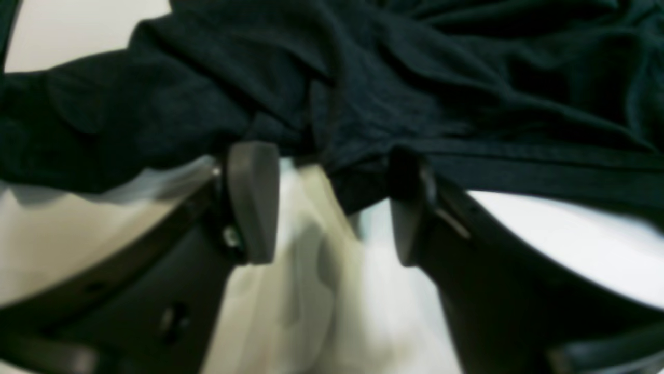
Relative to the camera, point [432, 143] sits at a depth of 4.8 inches.
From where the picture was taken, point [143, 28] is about 4.8 inches away.
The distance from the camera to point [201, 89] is 4.8 inches.
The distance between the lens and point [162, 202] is 5.2 inches.
